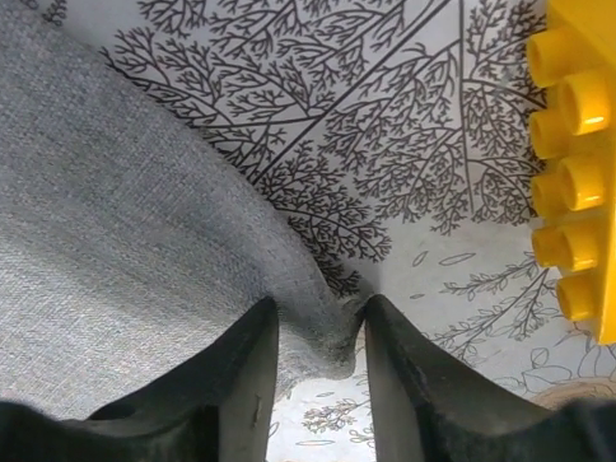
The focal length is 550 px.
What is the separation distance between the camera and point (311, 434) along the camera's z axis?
0.643 ft

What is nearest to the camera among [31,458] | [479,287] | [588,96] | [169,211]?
[31,458]

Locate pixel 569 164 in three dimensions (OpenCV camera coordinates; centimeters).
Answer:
(4.4, -1.1, 9.2)

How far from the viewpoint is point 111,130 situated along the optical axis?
4.34 inches

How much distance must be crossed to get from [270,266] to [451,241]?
0.04m

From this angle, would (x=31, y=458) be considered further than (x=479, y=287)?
No

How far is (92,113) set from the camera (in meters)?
0.11

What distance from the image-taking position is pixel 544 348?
167 millimetres

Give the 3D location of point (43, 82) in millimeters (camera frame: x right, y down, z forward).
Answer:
(-49, -28, 103)

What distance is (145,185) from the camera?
0.12m

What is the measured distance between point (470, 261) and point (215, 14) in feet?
0.28

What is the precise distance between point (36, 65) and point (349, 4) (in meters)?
0.06

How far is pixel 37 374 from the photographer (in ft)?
0.54

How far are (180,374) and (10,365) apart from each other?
9.7 cm

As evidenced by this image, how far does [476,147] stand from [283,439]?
0.13 m

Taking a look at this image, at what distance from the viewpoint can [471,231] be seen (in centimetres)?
13.4

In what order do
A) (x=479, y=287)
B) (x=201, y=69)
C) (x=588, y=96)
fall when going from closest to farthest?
(x=588, y=96)
(x=201, y=69)
(x=479, y=287)

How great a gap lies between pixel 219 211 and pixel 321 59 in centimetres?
4.1

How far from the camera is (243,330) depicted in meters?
0.12

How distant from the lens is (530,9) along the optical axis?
0.323 feet

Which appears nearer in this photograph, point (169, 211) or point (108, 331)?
point (169, 211)

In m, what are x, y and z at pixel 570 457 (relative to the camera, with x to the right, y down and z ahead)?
(0.016, 0.014, 0.032)

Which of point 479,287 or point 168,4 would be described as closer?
point 168,4
